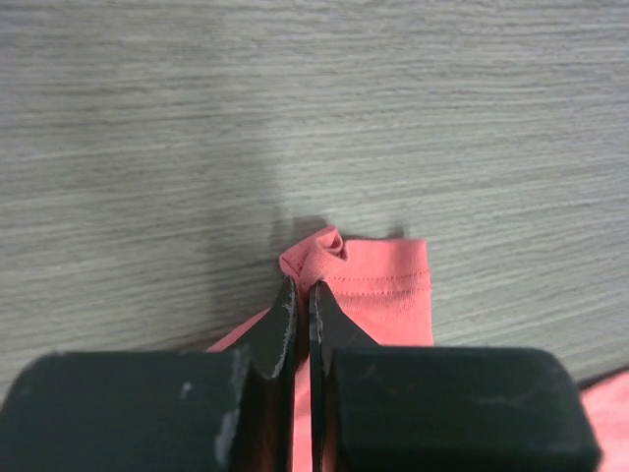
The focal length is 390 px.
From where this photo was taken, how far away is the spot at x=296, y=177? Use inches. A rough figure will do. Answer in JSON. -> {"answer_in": 6}
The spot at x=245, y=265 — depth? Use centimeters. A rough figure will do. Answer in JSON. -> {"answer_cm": 15}
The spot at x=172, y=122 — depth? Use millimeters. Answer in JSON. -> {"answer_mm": 131}
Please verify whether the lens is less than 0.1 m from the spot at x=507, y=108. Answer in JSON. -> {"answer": false}
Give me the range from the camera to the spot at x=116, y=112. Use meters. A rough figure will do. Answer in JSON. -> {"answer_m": 0.12}
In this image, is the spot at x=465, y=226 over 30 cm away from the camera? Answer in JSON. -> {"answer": false}
